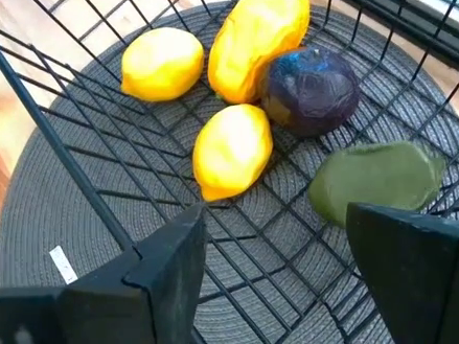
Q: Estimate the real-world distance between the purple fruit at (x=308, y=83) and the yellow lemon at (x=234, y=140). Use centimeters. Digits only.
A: 5.8
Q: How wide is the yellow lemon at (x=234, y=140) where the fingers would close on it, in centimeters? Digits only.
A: 5.4
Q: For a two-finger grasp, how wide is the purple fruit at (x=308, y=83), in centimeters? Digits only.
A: 6.2
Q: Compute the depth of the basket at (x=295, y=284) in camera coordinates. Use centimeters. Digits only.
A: 22.5
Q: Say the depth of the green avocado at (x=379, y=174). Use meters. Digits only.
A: 0.190
